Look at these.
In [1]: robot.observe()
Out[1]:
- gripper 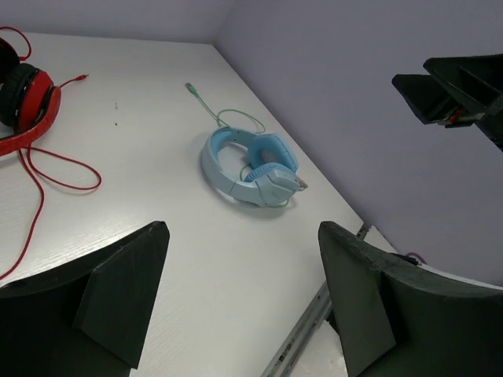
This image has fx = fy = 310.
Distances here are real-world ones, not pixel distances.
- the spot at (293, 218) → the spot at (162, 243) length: 55.8 centimetres
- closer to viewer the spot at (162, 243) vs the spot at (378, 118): The spot at (162, 243)
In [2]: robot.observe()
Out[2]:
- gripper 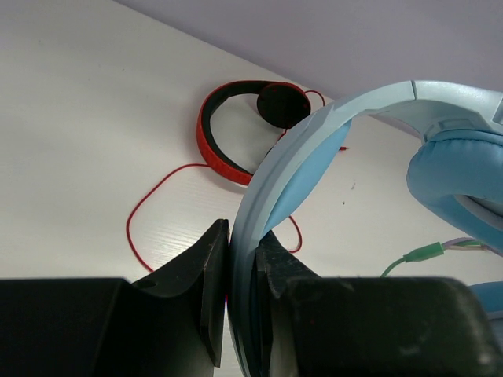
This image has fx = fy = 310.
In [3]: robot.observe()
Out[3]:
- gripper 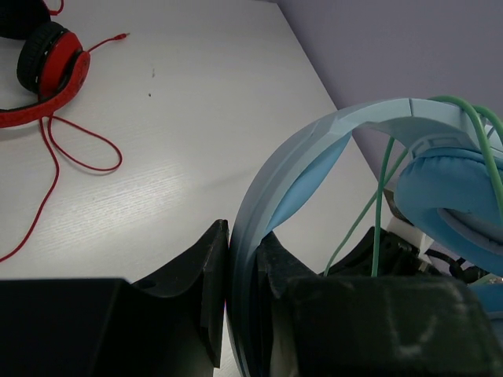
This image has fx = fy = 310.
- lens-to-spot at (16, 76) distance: 35.1 centimetres
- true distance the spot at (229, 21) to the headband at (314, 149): 66.6 centimetres
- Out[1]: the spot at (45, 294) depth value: 6.4 centimetres
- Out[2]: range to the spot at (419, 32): 48.3 centimetres
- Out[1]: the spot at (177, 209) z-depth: 51.2 centimetres
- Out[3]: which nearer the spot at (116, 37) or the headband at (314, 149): The headband at (314, 149)
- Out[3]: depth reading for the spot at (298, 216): 57.5 centimetres
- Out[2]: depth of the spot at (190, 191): 41.0 centimetres
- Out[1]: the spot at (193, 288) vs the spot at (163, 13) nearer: The spot at (193, 288)
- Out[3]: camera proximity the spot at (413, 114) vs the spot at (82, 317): The spot at (82, 317)
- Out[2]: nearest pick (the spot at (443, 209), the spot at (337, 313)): The spot at (337, 313)
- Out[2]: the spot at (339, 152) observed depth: 57.0 centimetres
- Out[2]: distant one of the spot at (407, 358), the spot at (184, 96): The spot at (184, 96)
